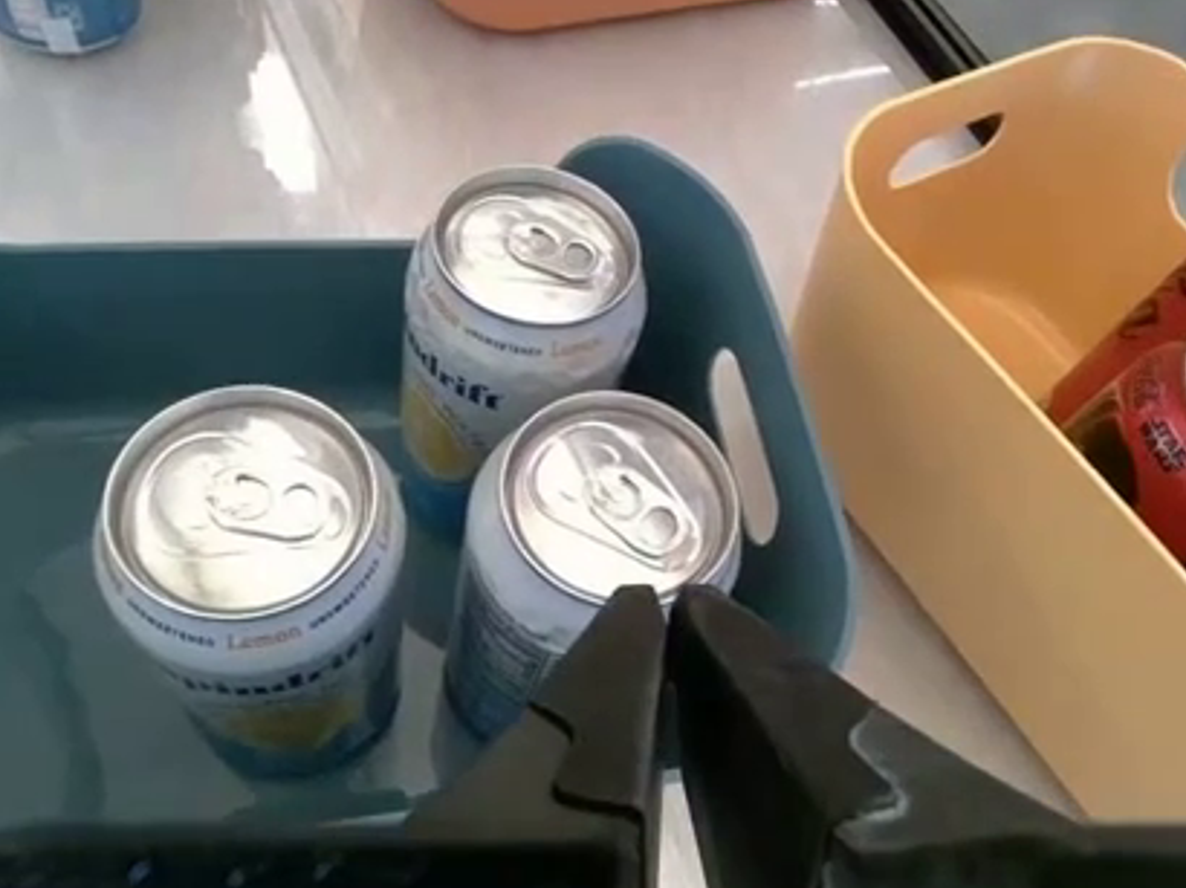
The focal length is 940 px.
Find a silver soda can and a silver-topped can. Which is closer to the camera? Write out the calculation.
Silver soda can: pixel (253, 510), depth: about 19.4 cm
Silver-topped can: pixel (522, 282), depth: about 23.6 cm
Compare the depths: 19.4 < 23.6
Answer: silver soda can
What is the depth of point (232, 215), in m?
0.390
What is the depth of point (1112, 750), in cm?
29.1
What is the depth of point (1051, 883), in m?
0.039
